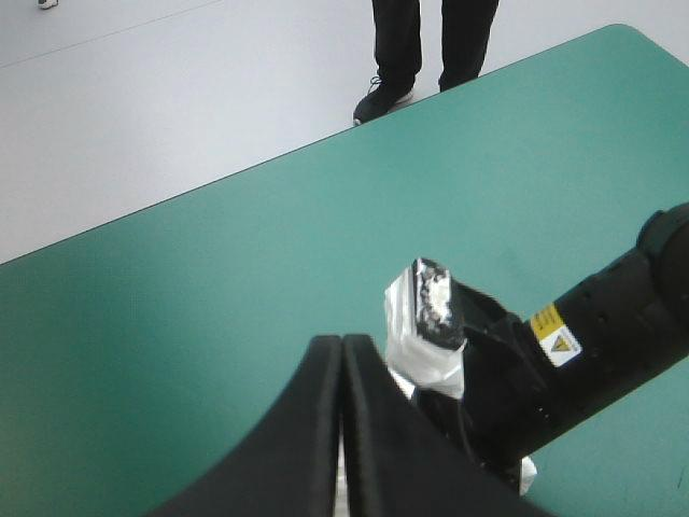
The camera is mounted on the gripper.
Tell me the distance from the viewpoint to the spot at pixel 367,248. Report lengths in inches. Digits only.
23.7
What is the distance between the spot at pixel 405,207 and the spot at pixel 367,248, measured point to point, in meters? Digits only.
0.074
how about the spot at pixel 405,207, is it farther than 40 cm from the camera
Yes
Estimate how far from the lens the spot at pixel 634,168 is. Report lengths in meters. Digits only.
0.654
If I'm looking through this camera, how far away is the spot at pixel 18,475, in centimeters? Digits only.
47.5
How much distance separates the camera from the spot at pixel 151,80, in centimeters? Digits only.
201.3
